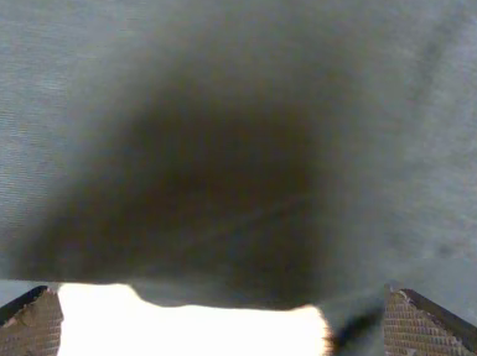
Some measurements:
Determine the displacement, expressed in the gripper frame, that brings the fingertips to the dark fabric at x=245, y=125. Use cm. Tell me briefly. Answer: 0.7 cm right, 2.8 cm up and 5.1 cm forward in the hand's frame.
